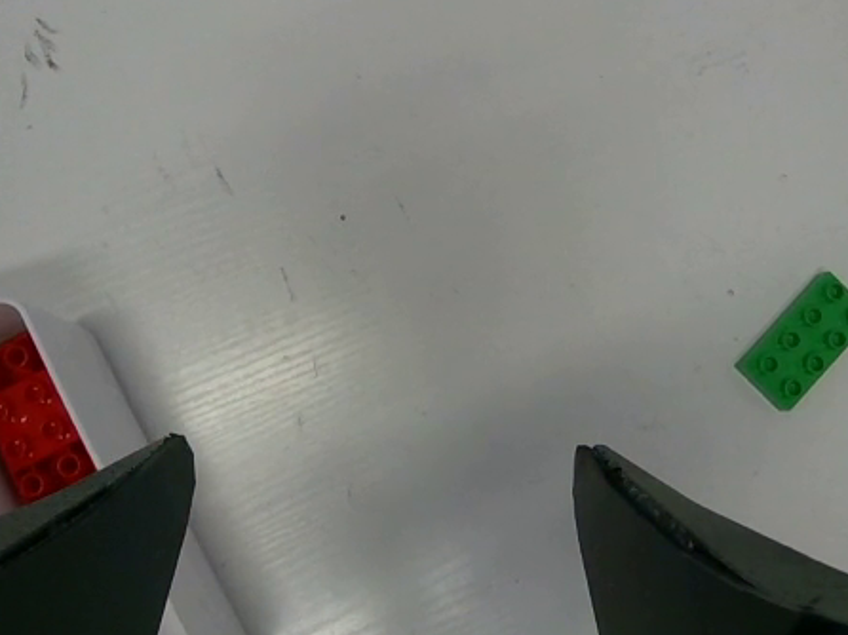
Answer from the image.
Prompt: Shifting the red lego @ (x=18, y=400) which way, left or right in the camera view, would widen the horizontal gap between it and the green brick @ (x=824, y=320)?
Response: Left

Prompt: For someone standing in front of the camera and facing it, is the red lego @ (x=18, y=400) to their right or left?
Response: Right

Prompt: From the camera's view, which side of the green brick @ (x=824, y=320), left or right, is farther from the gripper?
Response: Right

